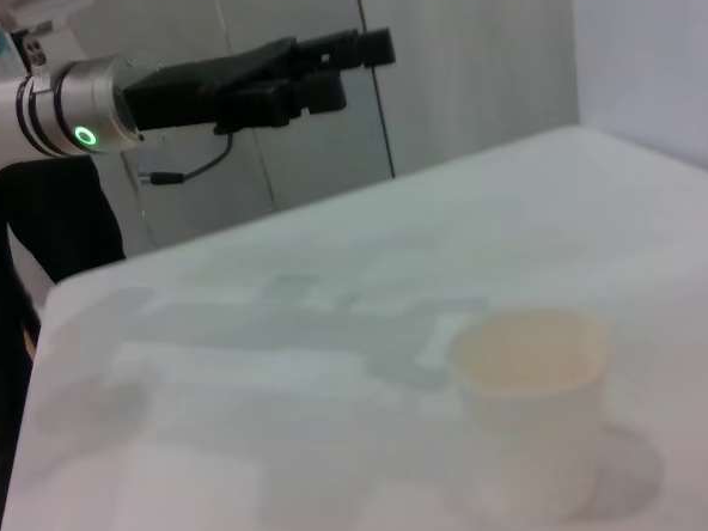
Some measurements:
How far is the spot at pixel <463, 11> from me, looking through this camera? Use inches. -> 60.2
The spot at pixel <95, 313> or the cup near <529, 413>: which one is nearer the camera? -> cup near <529, 413>
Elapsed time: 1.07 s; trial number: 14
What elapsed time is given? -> 1.07 s
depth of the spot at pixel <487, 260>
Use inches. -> 23.6
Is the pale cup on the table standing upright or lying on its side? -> Standing upright
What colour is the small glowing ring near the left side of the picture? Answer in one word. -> Green
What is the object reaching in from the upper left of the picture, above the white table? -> It is a robot arm with a black gripper.
